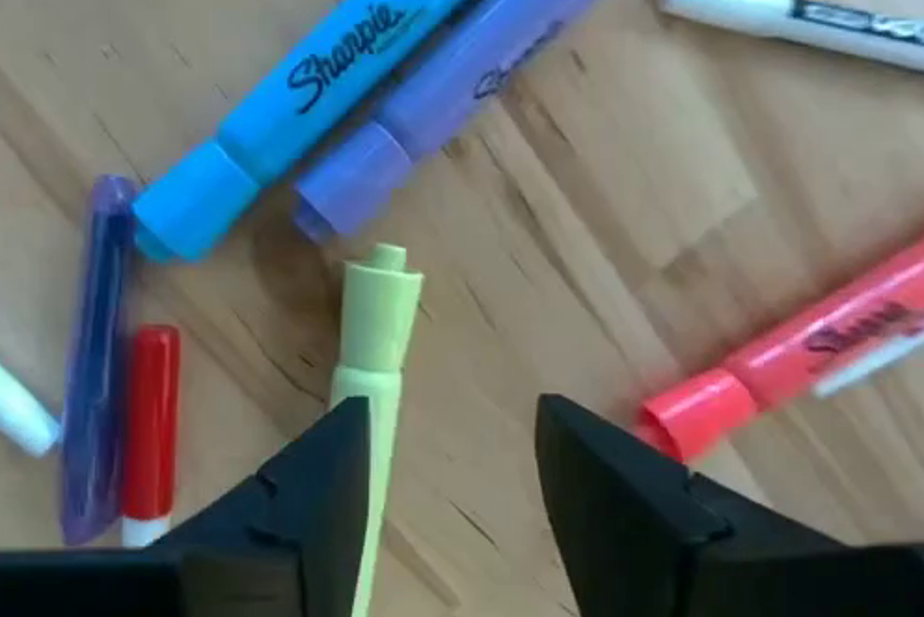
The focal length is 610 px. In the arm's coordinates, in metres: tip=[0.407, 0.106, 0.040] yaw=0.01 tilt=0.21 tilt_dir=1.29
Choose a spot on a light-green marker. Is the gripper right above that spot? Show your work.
Light-green marker: pixel (380, 302)
Going straight down, the gripper lands at: (432, 358)
Gap right in the image ≈ -0.014 m
Gap up in the image ≈ 0.017 m
Image right, in the arm's axes = (cos(yaw), sin(yaw)) = (cos(0.01), sin(0.01)) = (1.000, 0.010)
Image up, in the arm's axes = (-sin(yaw), cos(yaw)) = (-0.010, 1.000)
Move = gap right · image right + gap up · image up = -0.014 · (1.000, 0.010) + 0.017 · (-0.010, 1.000) = (-0.014, 0.017) m
Target = tip + move = (0.407, 0.106) + (-0.014, 0.017) = (0.393, 0.123) m
Length of the move = √((-0.014)² + 0.017²) = 0.022 m
Lined up (within 0.02 m)? 0.022 ≥ 0.02, so no
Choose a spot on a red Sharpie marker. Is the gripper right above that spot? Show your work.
Red Sharpie marker: pixel (902, 306)
Going straight down, the gripper lands at: (432, 358)
Gap right in the image ≈ 0.120 m
Gap up in the image ≈ 0.014 m
Image right, in the arm's axes = (cos(yaw), sin(yaw)) = (cos(0.01), sin(0.01)) = (1.000, 0.010)
Image up, in the arm's axes = (-sin(yaw), cos(yaw)) = (-0.010, 1.000)
Move = gap right · image right + gap up · image up = 0.120 · (1.000, 0.010) + 0.014 · (-0.010, 1.000) = (0.120, 0.015) m
Target = tip + move = (0.407, 0.106) + (0.120, 0.015) = (0.527, 0.121) m
Length of the move = √(0.120² + 0.015²) = 0.121 m
Lined up (within 0.02 m)? 0.121 ≥ 0.02, so no
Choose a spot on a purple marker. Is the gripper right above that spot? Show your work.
Purple marker: pixel (522, 15)
Going straight down, the gripper lands at: (432, 358)
Gap right in the image ≈ 0.017 m
Gap up in the image ≈ 0.080 m
Image right, in the arm's axes = (cos(yaw), sin(yaw)) = (cos(0.01), sin(0.01)) = (1.000, 0.010)
Image up, in the arm's axes = (-sin(yaw), cos(yaw)) = (-0.010, 1.000)
Move = gap right · image right + gap up · image up = 0.017 · (1.000, 0.010) + 0.080 · (-0.010, 1.000) = (0.016, 0.080) m
Target = tip + move = (0.407, 0.106) + (0.016, 0.080) = (0.423, 0.186) m
Length of the move = √(0.016² + 0.080²) = 0.082 m
Lined up (within 0.02 m)? 0.082 ≥ 0.02, so no
